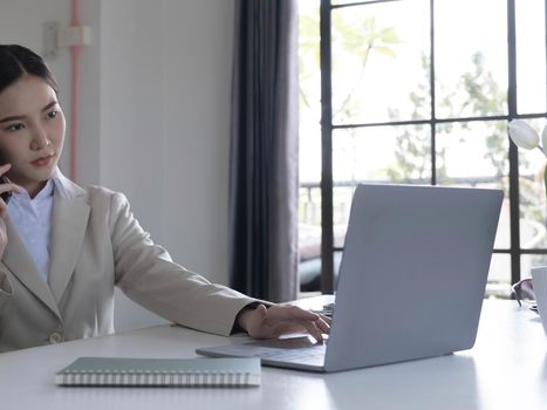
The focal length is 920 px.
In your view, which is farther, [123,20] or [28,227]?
[123,20]

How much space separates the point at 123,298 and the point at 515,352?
312 cm

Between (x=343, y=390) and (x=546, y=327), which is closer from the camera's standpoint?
(x=343, y=390)

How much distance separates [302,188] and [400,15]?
3.04 feet

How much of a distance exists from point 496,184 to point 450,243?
283 centimetres

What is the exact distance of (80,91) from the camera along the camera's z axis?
4.26 m

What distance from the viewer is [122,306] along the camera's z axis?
4311mm

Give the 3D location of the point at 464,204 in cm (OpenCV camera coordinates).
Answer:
(27, 0, 131)

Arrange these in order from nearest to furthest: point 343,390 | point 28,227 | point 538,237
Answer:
point 343,390 → point 28,227 → point 538,237

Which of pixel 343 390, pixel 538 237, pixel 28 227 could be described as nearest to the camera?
pixel 343 390

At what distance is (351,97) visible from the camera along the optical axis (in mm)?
4331

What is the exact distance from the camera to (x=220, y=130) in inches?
172

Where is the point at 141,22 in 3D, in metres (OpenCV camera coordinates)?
(-0.64, -0.87, 4.40)

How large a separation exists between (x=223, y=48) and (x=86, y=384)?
3.47 metres

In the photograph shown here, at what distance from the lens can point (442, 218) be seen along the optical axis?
1.26m

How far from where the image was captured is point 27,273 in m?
1.81

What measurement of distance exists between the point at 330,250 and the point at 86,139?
4.10ft

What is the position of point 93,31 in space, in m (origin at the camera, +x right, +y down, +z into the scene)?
(-0.83, -0.80, 4.23)

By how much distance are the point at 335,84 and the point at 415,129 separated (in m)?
0.45

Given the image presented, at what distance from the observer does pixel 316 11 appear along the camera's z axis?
14.6 feet

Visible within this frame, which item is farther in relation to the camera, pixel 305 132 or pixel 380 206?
pixel 305 132

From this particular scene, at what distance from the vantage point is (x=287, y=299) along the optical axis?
409 centimetres

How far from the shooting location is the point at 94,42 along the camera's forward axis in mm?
4230
